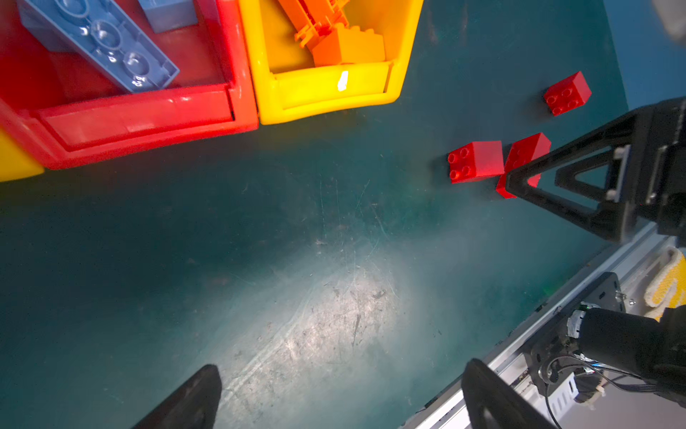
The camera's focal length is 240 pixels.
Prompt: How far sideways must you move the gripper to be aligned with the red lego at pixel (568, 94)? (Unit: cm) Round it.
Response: right: 28 cm

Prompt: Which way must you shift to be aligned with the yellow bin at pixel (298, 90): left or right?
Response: left

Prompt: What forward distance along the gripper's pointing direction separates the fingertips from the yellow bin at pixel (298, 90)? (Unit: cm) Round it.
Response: around 12 cm

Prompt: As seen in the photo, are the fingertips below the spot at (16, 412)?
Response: no

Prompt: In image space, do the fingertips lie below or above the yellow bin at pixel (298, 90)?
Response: below

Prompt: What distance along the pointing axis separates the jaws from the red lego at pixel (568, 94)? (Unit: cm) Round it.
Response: around 26 cm

